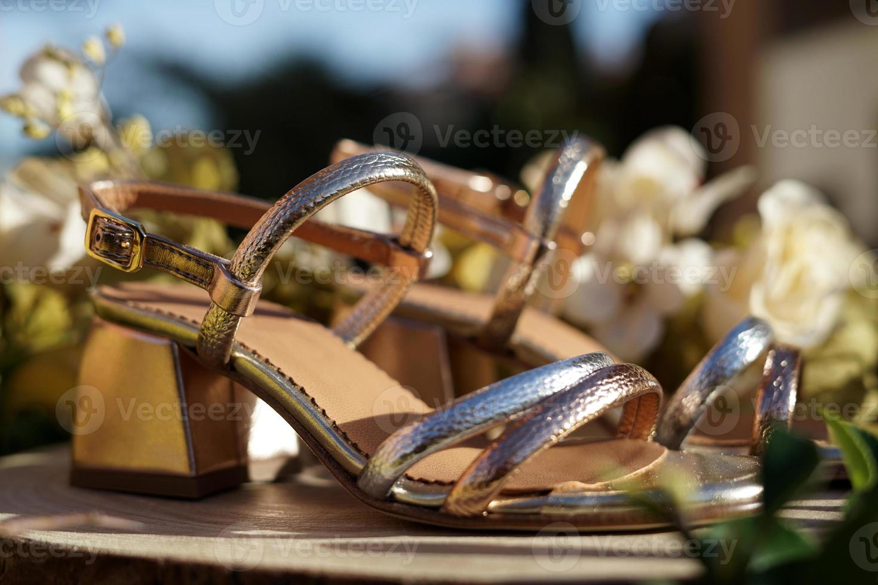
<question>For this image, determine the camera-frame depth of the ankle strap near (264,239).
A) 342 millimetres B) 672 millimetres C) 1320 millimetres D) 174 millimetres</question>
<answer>A</answer>
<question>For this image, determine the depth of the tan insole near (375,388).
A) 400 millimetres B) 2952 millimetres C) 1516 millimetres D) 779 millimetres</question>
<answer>A</answer>
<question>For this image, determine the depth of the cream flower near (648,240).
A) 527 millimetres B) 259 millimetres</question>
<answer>A</answer>
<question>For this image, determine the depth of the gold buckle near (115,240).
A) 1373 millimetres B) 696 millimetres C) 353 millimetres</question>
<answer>C</answer>
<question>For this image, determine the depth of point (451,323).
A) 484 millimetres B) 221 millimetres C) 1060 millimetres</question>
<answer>A</answer>
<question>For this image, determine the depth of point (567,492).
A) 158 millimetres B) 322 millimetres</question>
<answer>B</answer>
